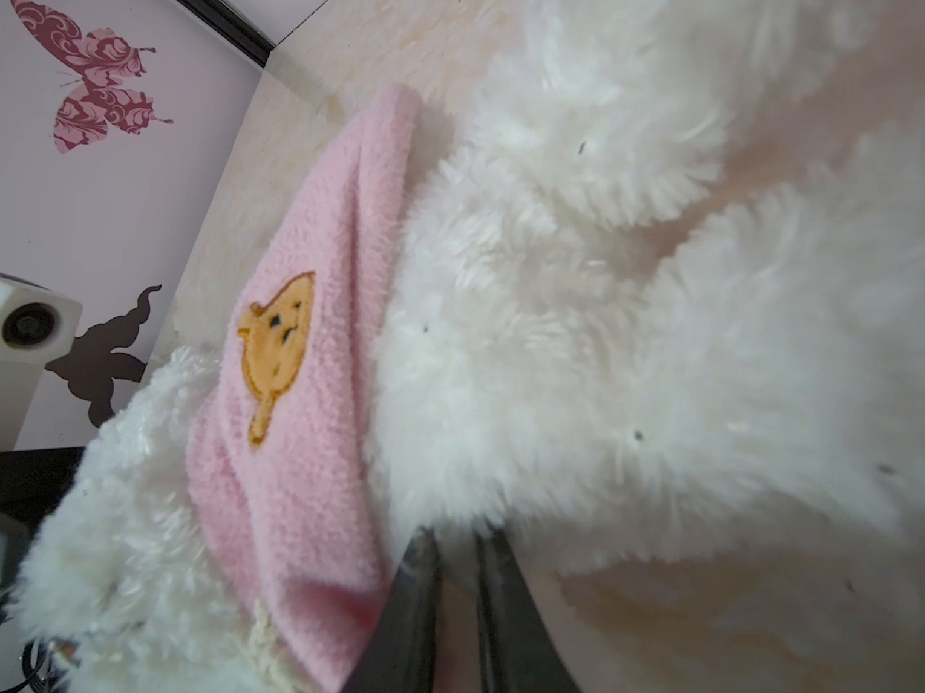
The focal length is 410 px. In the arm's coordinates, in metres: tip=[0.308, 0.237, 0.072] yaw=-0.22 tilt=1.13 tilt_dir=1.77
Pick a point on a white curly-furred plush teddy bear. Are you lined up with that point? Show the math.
White curly-furred plush teddy bear: at (714, 346)
Spot straight below the gripper: (449, 544)
Error right in the picture ≈ 0.063 m
Error up in the picture ≈ 0.029 m
Picture right, in the arm's axes = (cos(yaw), sin(yaw)) = (cos(-0.22), sin(-0.22)) = (0.976, -0.218)
Picture up, in the arm's axes = (-sin(yaw), cos(yaw)) = (0.218, 0.976)
Move = error right * picture right + error up * picture up = 0.063 * (0.976, -0.218) + 0.029 * (0.218, 0.976) = (0.068, 0.015) m
Goal = tip + move = (0.308, 0.237) + (0.068, 0.015) = (0.376, 0.252) m
Length of the move = sqrt(0.068^2 + 0.015^2) = 0.070 m
Lined up (within 0.02 m)? 0.070 >= 0.02, so no
